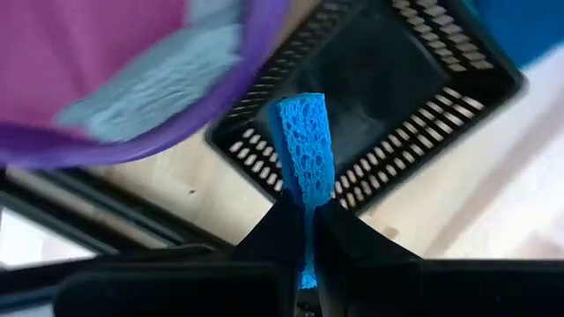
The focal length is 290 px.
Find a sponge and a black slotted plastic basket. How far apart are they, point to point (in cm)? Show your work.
Sponge: pixel (298, 121), depth ~ 8.8 cm
Black slotted plastic basket: pixel (411, 71), depth ~ 20.3 cm
Gap across the image ~ 10.1 cm
Depth gap = 20.3 - 8.8 = 11.5 cm
Distance = sqrt(gap across the image**2 + depth gap**2) = sqrt(10.1**2 + 11.5**2) = 15.3 cm
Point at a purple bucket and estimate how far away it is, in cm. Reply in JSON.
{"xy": [36, 148], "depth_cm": 11.4}
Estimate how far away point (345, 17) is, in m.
0.194
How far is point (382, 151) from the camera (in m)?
0.213
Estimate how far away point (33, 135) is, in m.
0.114
